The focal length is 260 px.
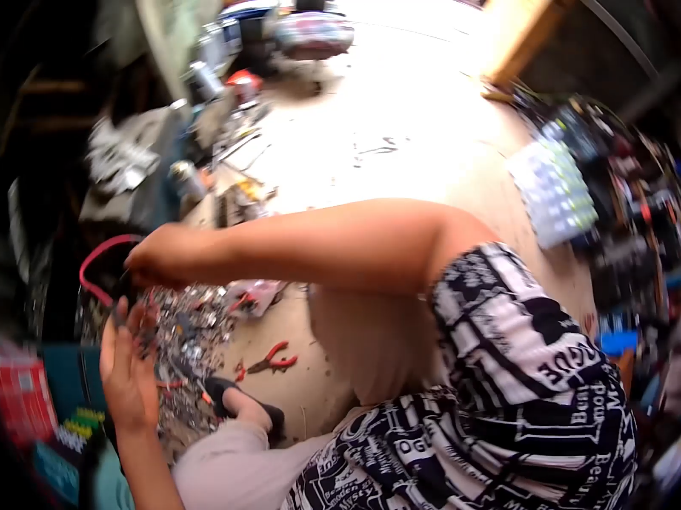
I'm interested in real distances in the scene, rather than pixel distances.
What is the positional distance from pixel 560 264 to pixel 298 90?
1348 millimetres

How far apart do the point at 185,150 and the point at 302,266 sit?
70.2 centimetres

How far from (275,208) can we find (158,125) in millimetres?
421

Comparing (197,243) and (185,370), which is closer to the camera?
(197,243)

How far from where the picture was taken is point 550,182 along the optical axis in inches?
28.12

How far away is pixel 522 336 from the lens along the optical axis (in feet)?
0.40

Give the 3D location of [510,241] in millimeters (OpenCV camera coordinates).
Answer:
(652, -49, 859)

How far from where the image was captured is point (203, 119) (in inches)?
25.75

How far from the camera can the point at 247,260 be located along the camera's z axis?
0.21 m

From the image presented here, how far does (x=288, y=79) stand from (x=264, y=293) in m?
0.84

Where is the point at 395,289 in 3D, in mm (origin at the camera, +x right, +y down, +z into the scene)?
(47, 30, 222)

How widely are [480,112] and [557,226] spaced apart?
0.65 m

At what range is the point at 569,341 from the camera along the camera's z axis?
10.2 cm

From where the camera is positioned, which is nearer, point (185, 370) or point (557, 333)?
point (557, 333)

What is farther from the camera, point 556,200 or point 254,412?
point 556,200

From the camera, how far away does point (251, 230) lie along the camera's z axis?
0.21 meters

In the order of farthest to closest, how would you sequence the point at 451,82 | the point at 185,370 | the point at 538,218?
the point at 451,82 > the point at 538,218 > the point at 185,370

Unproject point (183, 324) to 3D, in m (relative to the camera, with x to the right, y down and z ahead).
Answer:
(-0.443, 0.198, 0.626)

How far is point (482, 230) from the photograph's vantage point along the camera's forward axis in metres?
0.21

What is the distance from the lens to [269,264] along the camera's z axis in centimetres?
21.2

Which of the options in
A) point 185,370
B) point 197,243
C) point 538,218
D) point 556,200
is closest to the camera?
point 197,243

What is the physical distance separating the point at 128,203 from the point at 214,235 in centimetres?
42.2

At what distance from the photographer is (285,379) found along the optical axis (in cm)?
64.4
